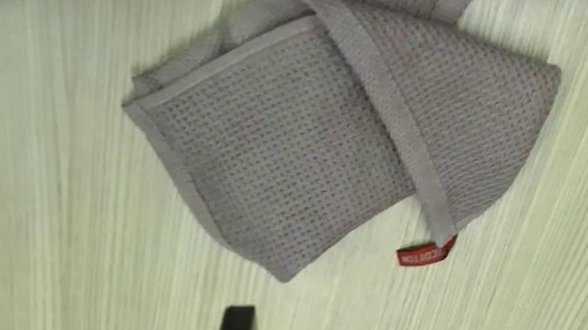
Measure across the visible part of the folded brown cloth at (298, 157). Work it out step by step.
Actual size ~ 18.9 cm
Edges: (209, 235), (460, 20)
Apparent size = sqrt((460 - 209)**2 + (235 - 20)**2) = 330 px
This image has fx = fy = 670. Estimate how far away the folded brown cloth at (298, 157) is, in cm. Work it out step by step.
Depth = focal length * actual size / apparent size = 670 * 18.9 / 330 = 38.4 cm
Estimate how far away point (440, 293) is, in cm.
46.1
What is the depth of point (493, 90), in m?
0.376
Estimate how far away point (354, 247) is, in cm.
43.9
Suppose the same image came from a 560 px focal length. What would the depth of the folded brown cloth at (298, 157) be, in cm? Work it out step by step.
Depth = focal length * actual size / apparent size = 560 * 18.9 / 330 = 32.1 cm
